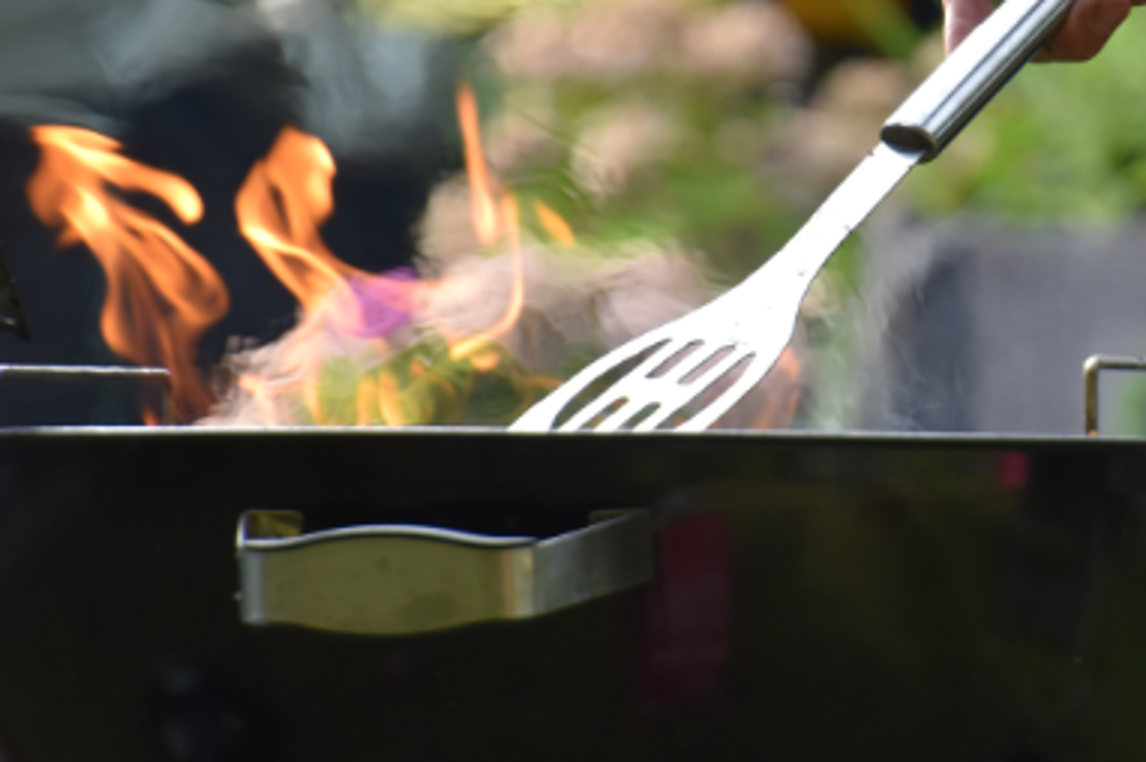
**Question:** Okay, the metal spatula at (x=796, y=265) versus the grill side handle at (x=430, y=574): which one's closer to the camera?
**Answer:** the grill side handle

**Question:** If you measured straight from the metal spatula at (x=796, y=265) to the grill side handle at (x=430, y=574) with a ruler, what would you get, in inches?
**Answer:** 11.6 in

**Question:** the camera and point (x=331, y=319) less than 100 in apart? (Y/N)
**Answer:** Y

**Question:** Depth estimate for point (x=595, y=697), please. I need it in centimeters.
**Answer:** 76.6 cm

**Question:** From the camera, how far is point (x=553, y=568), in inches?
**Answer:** 28.8 in

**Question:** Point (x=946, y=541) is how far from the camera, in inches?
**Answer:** 30.5 in

